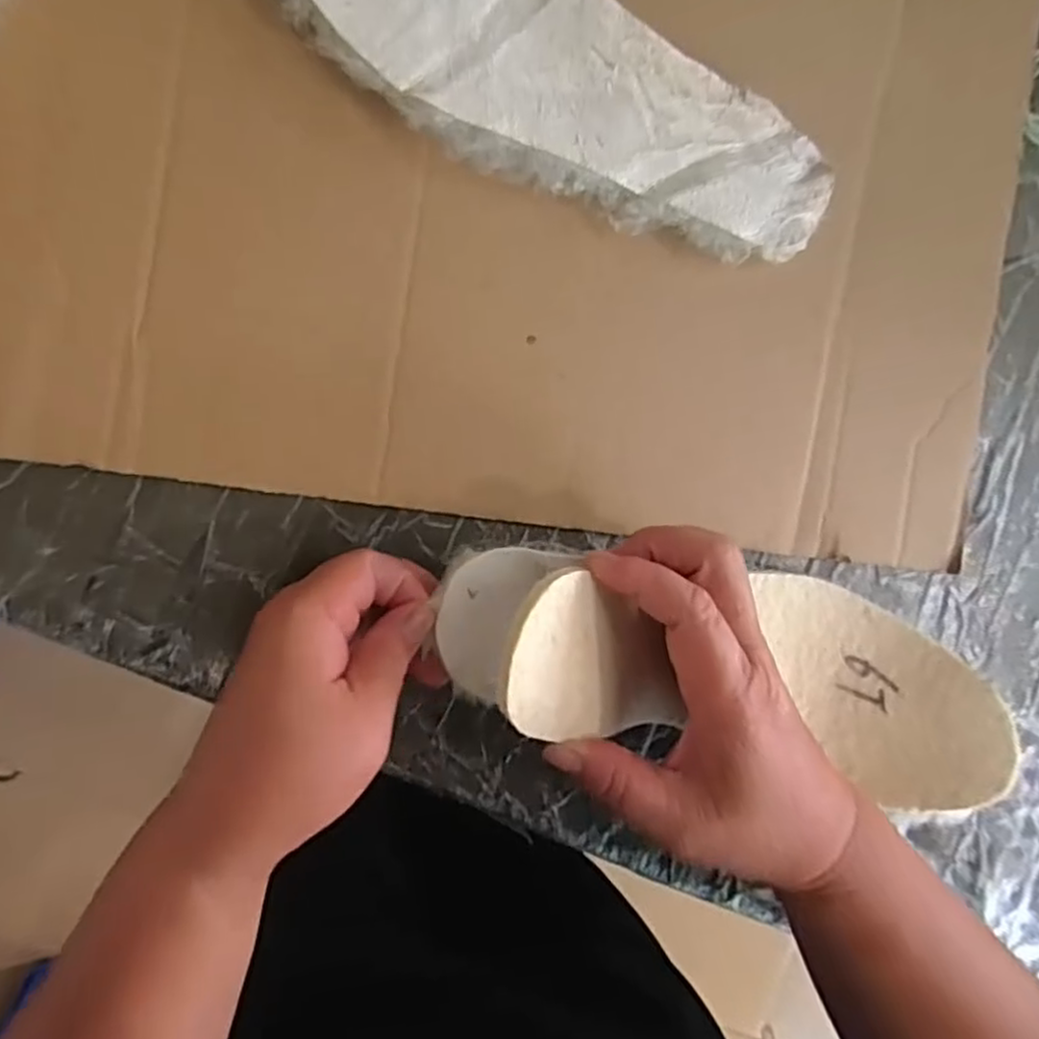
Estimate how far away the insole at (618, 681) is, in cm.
30.1
